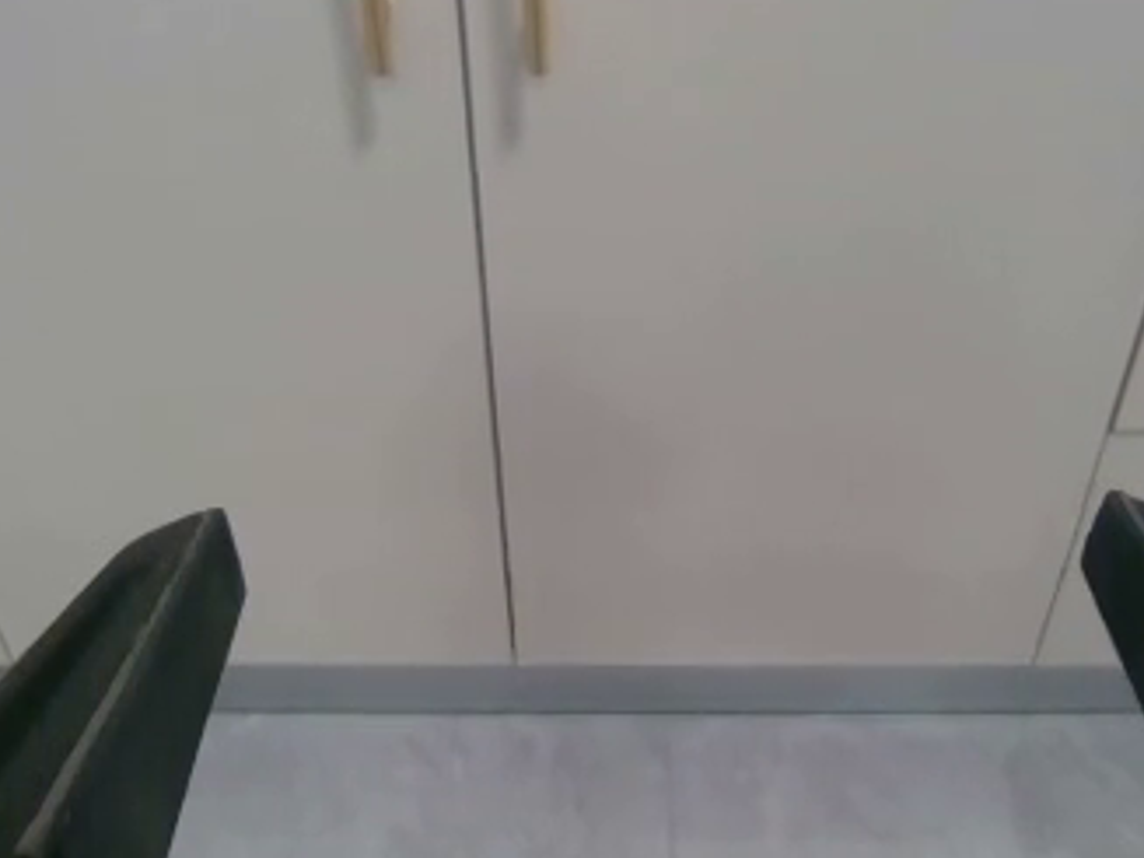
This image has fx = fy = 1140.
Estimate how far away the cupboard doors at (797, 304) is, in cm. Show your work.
Physical span ≈ 40.3 cm
Edge pixels: (491, 304), (1142, 304)
Span in the image = 1142 - 491 = 651 px
Depth = focal length · physical span / span in the image = 1140 · 40.3 / 651 = 70.6 cm
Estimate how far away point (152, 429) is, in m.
0.761
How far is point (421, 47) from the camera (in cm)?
60.4
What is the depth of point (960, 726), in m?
1.002
